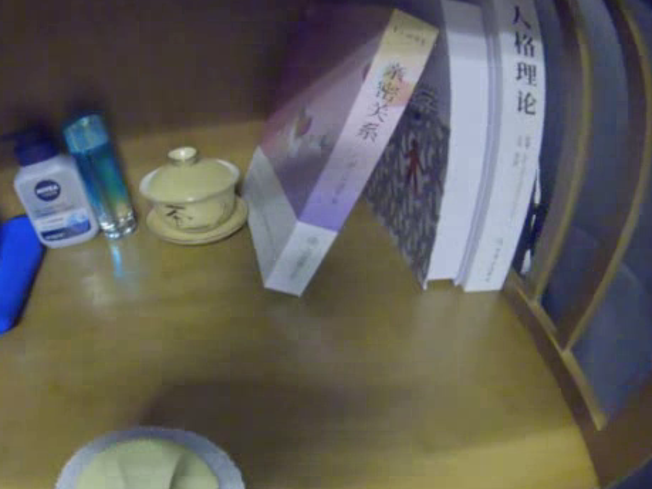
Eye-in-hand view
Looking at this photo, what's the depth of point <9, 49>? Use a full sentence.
The camera is separated from point <9, 49> by 28.4 cm.
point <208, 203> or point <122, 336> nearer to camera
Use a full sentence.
Out of point <208, 203> and point <122, 336>, closest to the camera is point <122, 336>.
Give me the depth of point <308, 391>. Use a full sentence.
The photo places point <308, 391> at a depth of 25.4 cm.
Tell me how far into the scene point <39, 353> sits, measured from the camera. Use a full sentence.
Point <39, 353> is at a depth of 25.9 cm.
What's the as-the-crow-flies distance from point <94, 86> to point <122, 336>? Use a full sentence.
distance from point <94, 86> to point <122, 336> is roughly 24.3 cm
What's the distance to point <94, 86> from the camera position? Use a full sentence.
From the viewpoint of this photo, point <94, 86> is 33.3 cm away.
